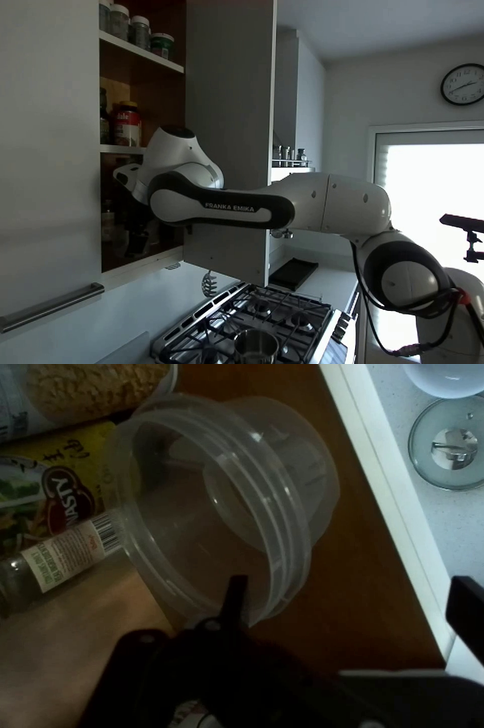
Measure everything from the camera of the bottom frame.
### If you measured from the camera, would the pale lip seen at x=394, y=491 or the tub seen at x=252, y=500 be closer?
tub

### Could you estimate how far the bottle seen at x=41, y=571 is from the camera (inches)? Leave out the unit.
10.4

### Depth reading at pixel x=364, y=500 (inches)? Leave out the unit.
7.5

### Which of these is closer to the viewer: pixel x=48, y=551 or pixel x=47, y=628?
pixel x=48, y=551

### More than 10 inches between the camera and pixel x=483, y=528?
Yes.

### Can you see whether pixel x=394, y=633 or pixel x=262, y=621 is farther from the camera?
pixel x=262, y=621

